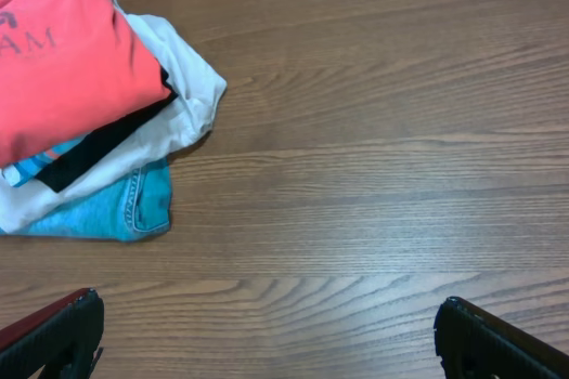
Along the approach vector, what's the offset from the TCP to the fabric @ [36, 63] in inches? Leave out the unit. 10.9
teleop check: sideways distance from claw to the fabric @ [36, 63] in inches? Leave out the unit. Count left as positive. 8.8
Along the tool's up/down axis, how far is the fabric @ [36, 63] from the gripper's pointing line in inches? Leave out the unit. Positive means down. -1.2
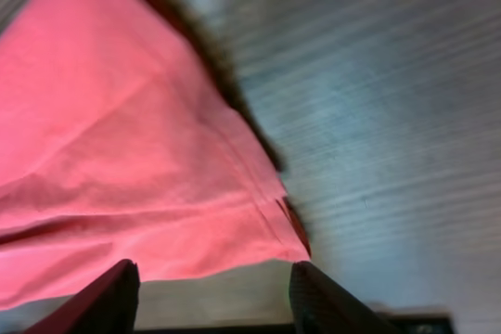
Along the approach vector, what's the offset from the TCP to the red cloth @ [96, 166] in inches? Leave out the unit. 3.5
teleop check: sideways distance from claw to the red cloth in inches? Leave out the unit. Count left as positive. 2.7
